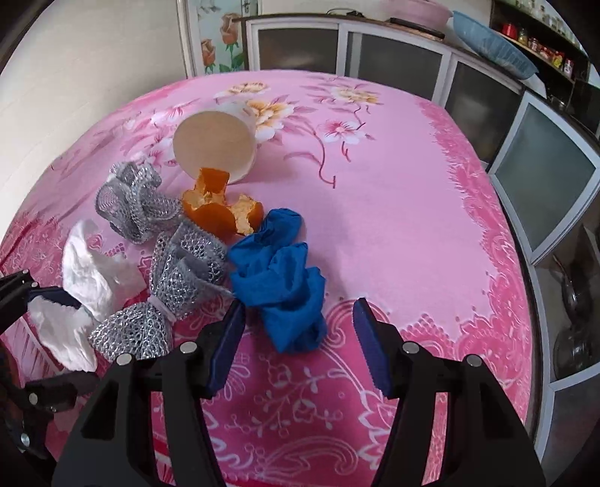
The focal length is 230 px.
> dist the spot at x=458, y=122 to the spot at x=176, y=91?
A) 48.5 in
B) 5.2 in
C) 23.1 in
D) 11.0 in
A) 48.5 in
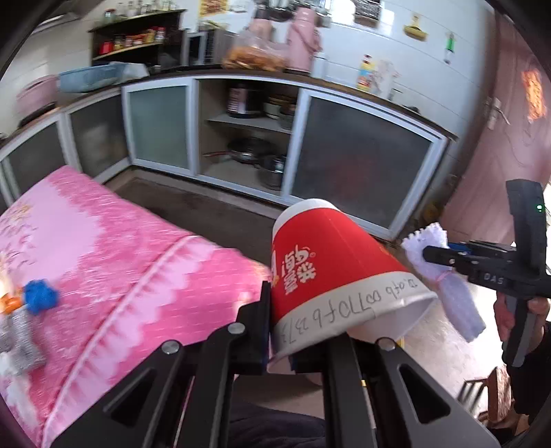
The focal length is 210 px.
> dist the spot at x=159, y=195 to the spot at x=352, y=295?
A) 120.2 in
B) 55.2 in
B) 55.2 in
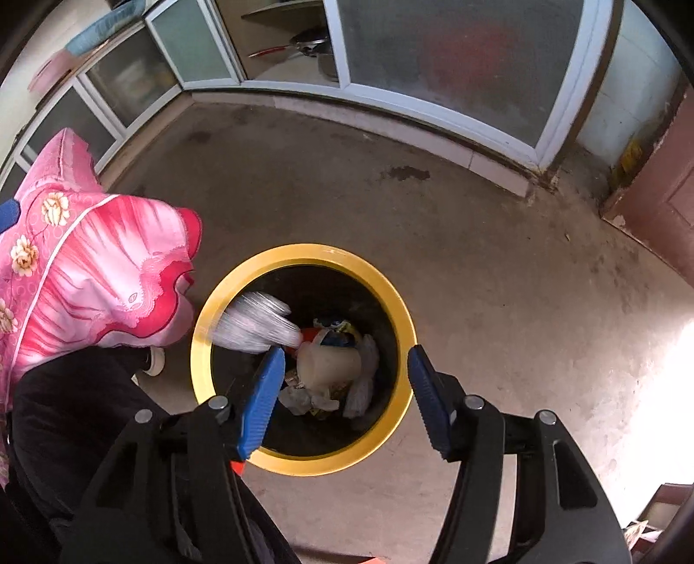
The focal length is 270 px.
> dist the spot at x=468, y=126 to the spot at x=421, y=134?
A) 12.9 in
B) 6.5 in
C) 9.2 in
B) 6.5 in
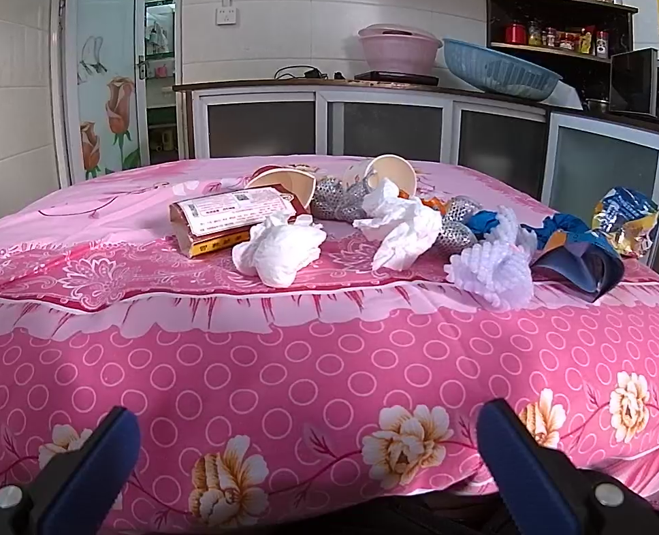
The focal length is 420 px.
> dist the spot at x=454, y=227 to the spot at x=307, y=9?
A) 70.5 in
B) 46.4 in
A) 70.5 in
